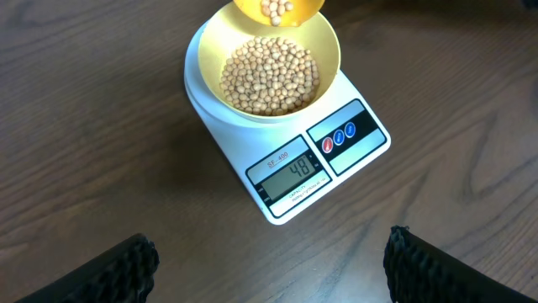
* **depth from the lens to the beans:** 25.9 centimeters
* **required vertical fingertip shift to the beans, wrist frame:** 2.3 centimeters up
